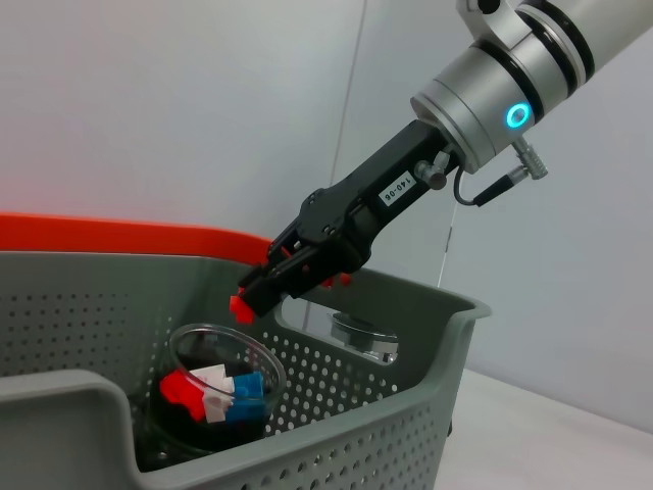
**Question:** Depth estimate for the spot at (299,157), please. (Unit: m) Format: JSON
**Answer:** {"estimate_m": 0.616}

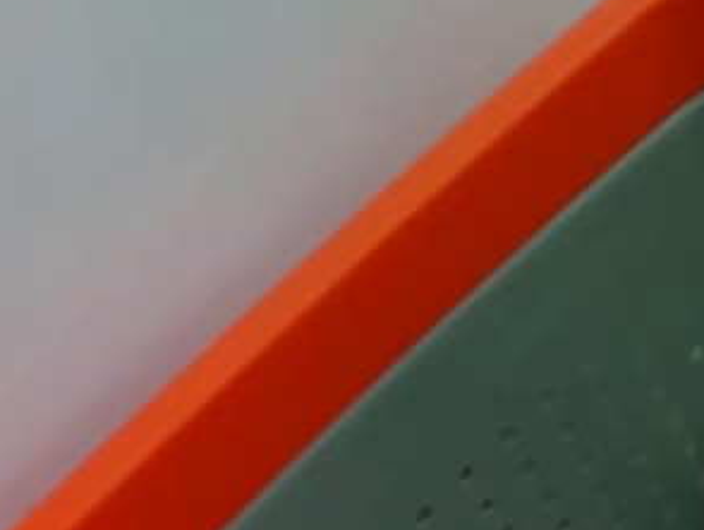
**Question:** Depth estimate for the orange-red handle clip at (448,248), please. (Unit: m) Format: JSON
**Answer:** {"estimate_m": 0.236}

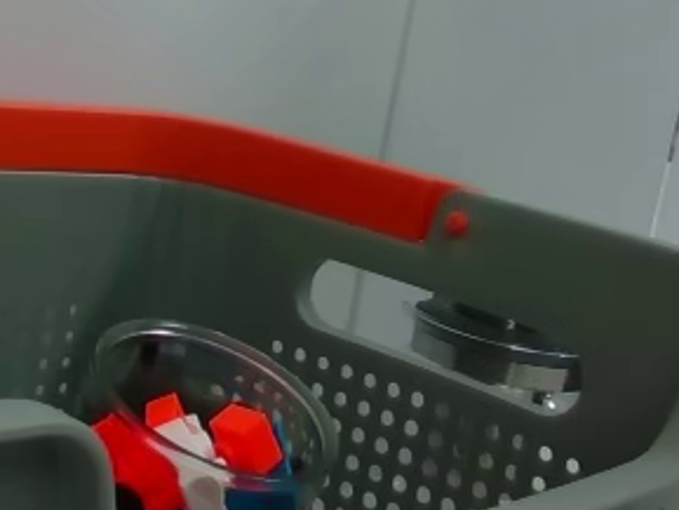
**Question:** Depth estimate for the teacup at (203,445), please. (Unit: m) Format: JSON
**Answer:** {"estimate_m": 0.396}

